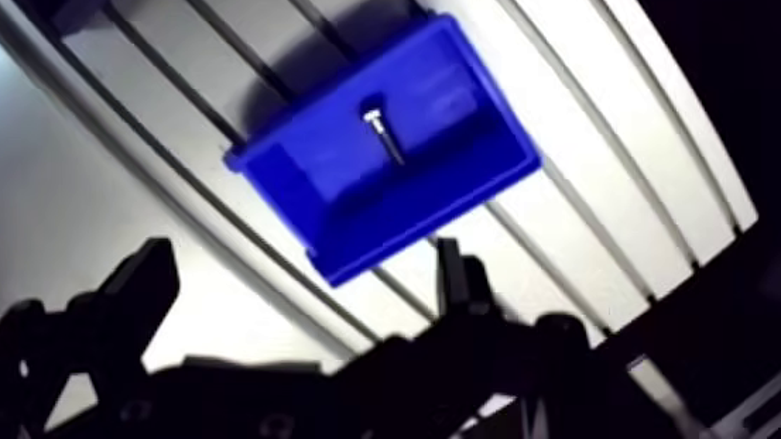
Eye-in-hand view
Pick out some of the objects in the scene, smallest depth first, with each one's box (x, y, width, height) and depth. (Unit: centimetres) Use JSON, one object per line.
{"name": "silver metal bolt", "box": [363, 109, 42, 56], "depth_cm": 34.5}
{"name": "blue plastic bin", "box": [226, 16, 313, 269], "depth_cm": 37.8}

